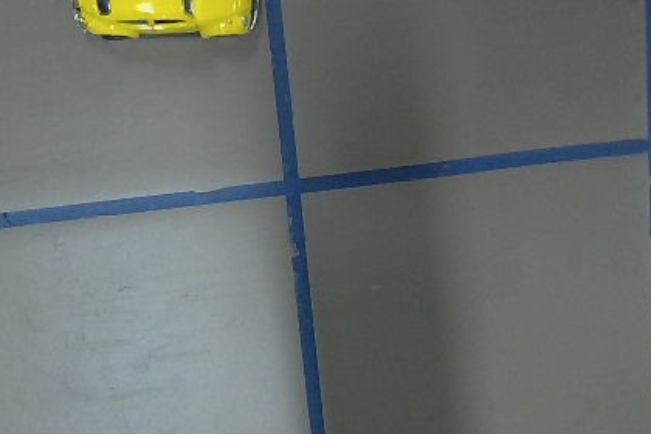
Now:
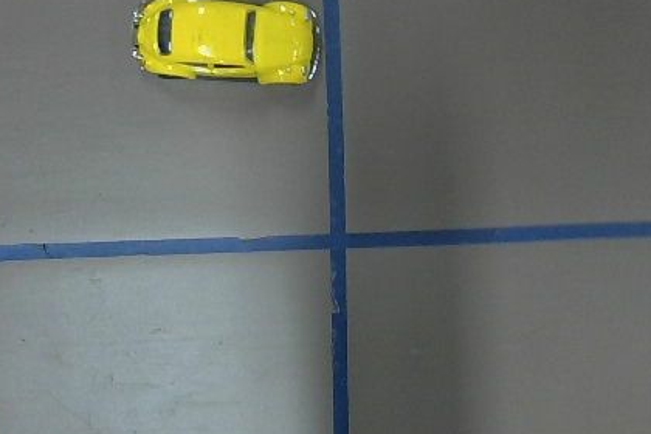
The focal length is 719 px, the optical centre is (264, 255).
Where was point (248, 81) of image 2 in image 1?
[191, 35]
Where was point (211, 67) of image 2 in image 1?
[152, 24]
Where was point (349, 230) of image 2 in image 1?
[302, 175]
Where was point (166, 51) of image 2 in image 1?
[106, 11]
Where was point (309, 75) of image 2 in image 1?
[250, 25]
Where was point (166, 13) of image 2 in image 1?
out of view
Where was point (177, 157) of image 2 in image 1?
[128, 116]
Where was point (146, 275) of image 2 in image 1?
[108, 235]
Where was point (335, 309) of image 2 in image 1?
[295, 252]
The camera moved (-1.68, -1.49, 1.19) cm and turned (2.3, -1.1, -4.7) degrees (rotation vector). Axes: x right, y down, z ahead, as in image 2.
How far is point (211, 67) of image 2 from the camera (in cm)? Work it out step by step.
In image 1: (152, 24)
Lens distortion: small
With the camera's turn undone = (152, 24) rotated by (-2.3, 1.1, 4.7) degrees = (185, 48)
Disparity in x = 185 - 211 = -26 px
Pixels from centre = 185 - 264 = -79 px
Depth = (focal length * move right - pixels from centre * move ahead) / disparity = (719 * (-1.68) - (-79) * 1.19) / (-26) = (-1207.92 - (-94.01)) / (-26) = -1113.91 / (-26) = 42.8 cm
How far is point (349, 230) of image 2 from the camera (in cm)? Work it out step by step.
In image 1: (302, 175)
Lens distortion: small
With the camera's turn undone = (302, 175) rotated by (-2.3, 1.1, 4.7) degrees = (321, 208)
Disparity in x = 321 - 349 = -28 px
Pixels from centre = 321 - 264 = 57 px
Depth = (focal length * move right - pixels from centre * move ahead) / disparity = (719 * (-1.68) - 57 * 1.19) / (-28) = (-1207.92 - 67.83) / (-28) = -1275.75 / (-28) = 45.6 cm
